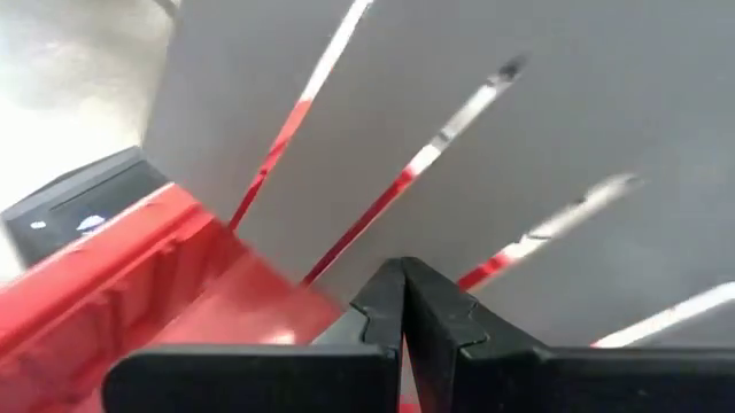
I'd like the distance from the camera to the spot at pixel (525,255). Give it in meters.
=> 0.095 metres.
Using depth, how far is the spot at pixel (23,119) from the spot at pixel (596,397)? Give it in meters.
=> 1.486 metres.
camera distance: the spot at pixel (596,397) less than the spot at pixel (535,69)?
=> Yep.
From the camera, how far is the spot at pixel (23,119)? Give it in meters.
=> 1.070 metres.
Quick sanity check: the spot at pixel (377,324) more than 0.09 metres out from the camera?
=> Nope.
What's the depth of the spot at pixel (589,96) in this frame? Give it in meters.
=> 0.074 metres.
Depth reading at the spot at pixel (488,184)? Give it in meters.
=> 0.090 metres.
